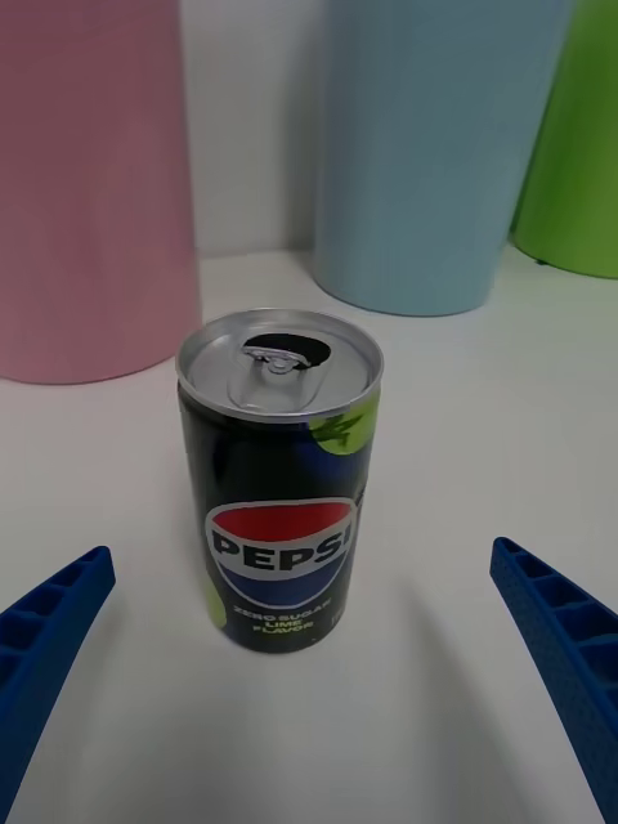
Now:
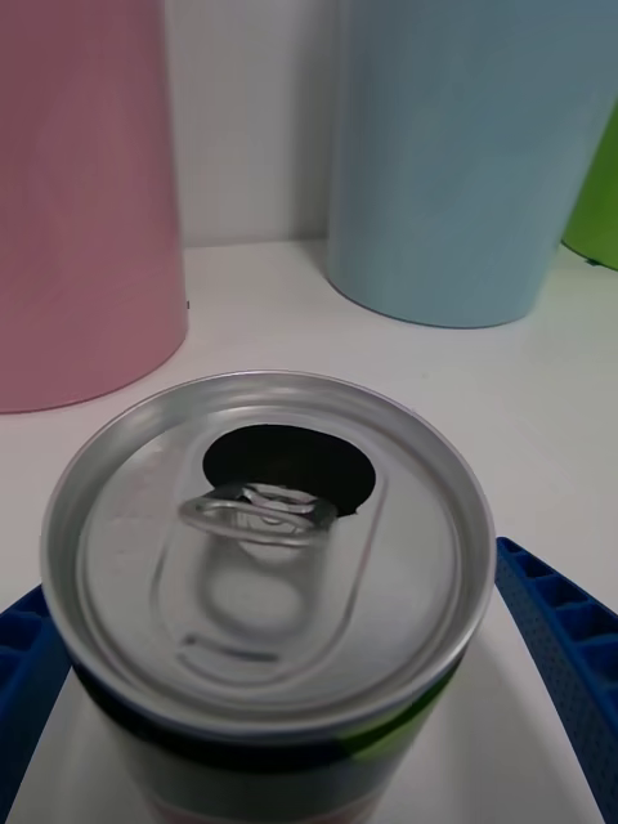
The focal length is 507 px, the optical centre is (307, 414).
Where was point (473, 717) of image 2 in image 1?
[413, 561]
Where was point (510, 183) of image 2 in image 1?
[455, 199]
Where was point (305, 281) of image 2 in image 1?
[296, 282]
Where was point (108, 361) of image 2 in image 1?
[144, 342]
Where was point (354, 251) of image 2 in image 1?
[335, 256]
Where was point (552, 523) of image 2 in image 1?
[483, 449]
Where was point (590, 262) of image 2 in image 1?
[539, 262]
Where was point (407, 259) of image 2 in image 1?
[377, 261]
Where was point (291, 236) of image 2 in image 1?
[284, 245]
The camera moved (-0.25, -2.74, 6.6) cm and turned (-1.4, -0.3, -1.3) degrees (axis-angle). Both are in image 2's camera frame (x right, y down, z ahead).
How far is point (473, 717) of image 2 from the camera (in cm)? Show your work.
In image 1: (413, 561)
Lens distortion: small
Without the rotation = (413, 561) rotated by (1.4, 0.3, 1.3) degrees = (412, 550)
Disparity in y = 550 - 717 = -167 px
Pixels from centre = 550 - 414 = 136 px
Depth = (focal length * move down - pixels from centre * move ahead) / disparity = (507 * (-2.74) - 136 * 6.6) / (-167) = (-1389.18 - 897.6) / (-167) = -2286.78 / (-167) = 13.7 cm
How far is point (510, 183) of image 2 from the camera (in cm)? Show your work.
In image 1: (455, 199)
Lens distortion: small
Without the rotation = (455, 199) rotated by (1.4, 0.3, 1.3) degrees = (465, 187)
Disparity in x = 465 - 510 = -45 px
Pixels from centre = 465 - 307 = 158 px
Depth = (focal length * move right - pixels from centre * move ahead) / disparity = (507 * (-0.25) - 158 * 6.6) / (-45) = (-126.75 - 1042.8) / (-45) = -1169.55 / (-45) = 26.0 cm
